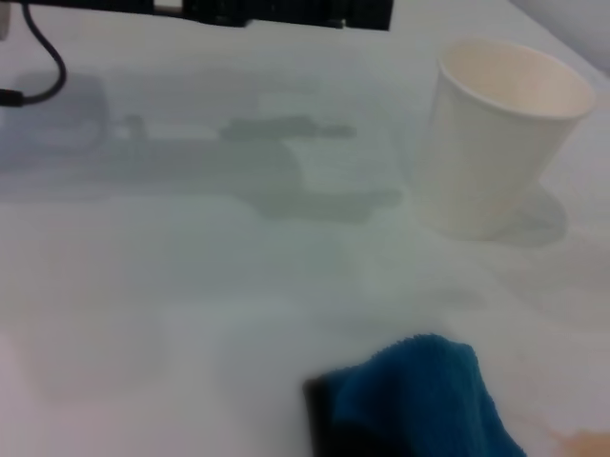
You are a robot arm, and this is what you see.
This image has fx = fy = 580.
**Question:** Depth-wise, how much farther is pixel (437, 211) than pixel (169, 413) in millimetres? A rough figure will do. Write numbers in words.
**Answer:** ninety-one millimetres

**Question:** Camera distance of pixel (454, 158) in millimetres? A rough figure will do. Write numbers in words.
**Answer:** two hundred seventy-four millimetres

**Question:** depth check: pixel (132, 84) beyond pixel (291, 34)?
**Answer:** no

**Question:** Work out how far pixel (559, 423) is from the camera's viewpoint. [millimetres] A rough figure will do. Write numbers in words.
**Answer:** two hundred thirty-eight millimetres

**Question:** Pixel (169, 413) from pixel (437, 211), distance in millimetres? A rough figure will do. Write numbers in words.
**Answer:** one hundred sixty-seven millimetres

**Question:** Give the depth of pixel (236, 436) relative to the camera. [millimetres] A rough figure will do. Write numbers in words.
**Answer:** two hundred eight millimetres

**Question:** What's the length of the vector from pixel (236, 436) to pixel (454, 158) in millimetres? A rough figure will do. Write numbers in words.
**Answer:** one hundred fifty-eight millimetres

